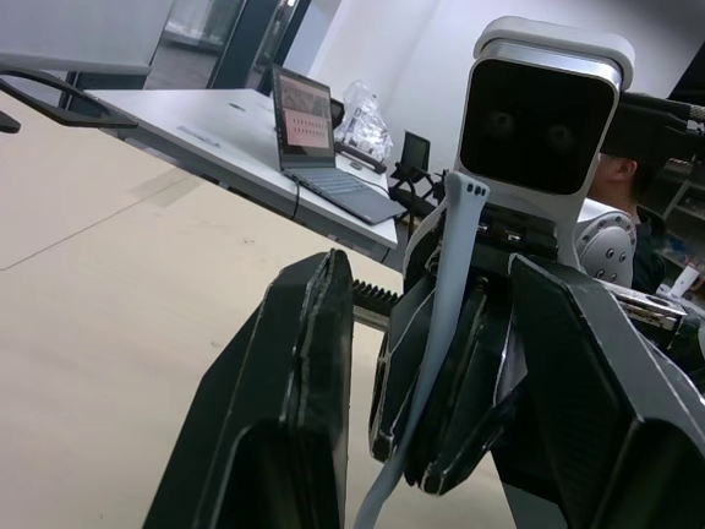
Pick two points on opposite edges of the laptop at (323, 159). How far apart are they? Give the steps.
Real size ≈ 37.0 cm
Opposite edges: (273, 79), (361, 219)
Apparent size = √((361 − 273)² + (219 − 79)²) = 165 px
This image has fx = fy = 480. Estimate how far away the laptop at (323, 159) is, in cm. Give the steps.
Distance = focal length × real size ÷ apparent size = 480 × 37.0 ÷ 165 = 107.6 cm
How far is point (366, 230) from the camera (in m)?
0.981
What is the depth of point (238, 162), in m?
0.970
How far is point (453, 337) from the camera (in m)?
0.096
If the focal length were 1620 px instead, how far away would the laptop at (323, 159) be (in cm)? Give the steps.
Distance = focal length × real size ÷ apparent size = 1620 × 37.0 ÷ 165 = 363.3 cm
